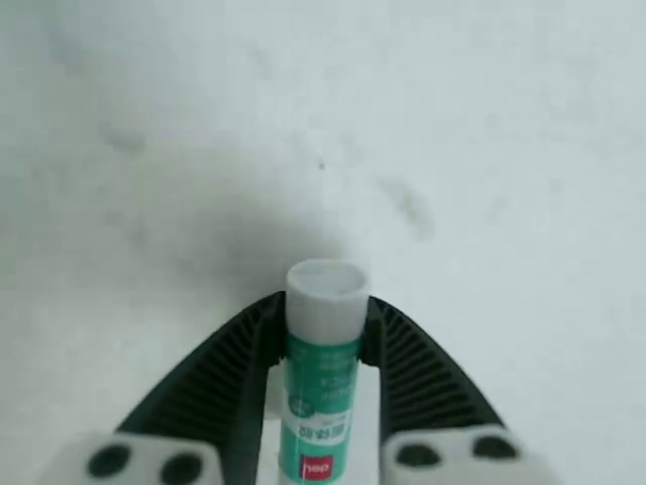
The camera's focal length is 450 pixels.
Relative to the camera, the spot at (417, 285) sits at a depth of 15.6 centimetres.
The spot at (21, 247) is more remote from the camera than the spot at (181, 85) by 2.8 centimetres.
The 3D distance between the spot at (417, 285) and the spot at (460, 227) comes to 2.5 centimetres.
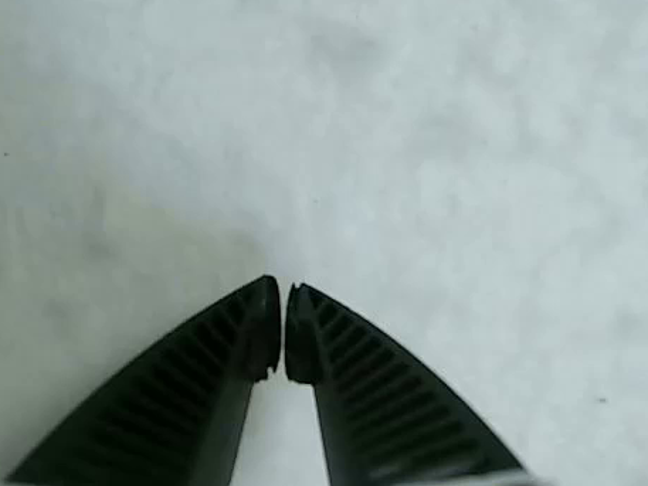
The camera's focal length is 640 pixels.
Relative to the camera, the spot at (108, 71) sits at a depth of 14.3 centimetres.
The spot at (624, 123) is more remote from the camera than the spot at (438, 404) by 5.1 centimetres.
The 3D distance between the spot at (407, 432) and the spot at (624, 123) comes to 9.7 centimetres.
